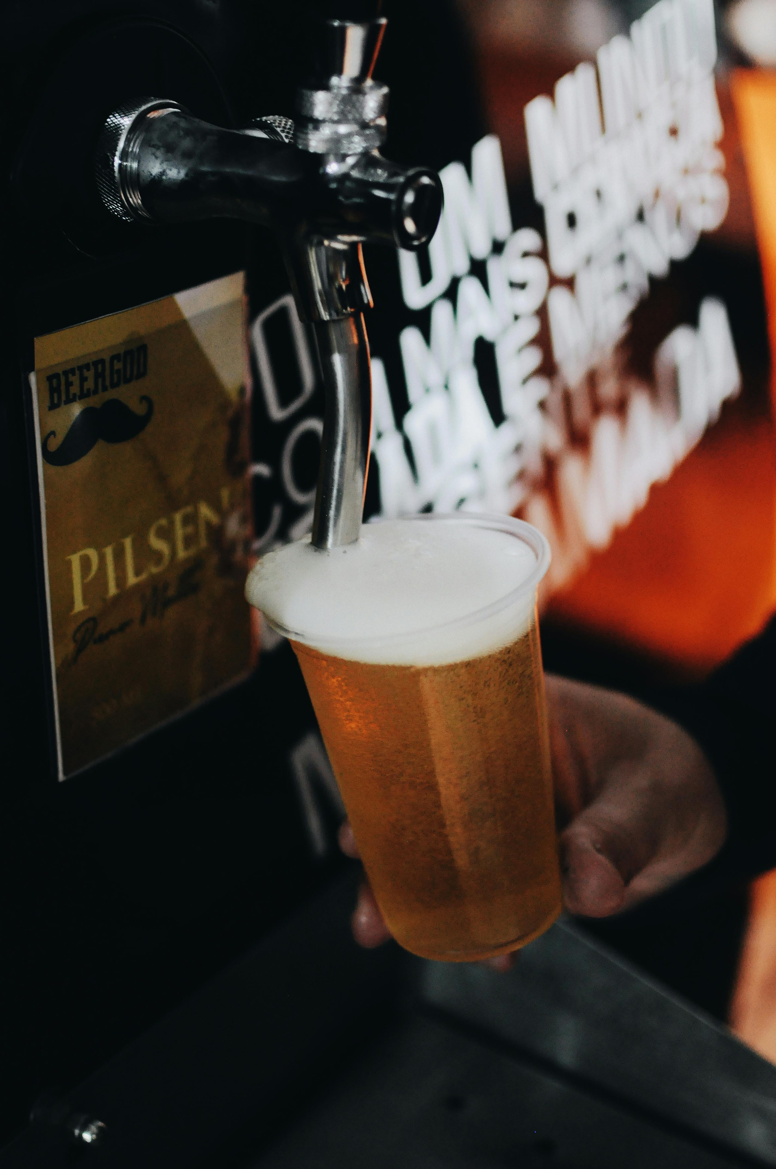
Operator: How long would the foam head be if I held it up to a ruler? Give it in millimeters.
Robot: 87 mm.
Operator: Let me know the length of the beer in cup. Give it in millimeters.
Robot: 134 mm.
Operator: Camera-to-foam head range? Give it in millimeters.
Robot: 501 mm.
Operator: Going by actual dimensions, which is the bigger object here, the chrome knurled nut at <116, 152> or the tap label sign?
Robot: The tap label sign.
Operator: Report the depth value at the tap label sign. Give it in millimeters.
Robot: 540 mm.
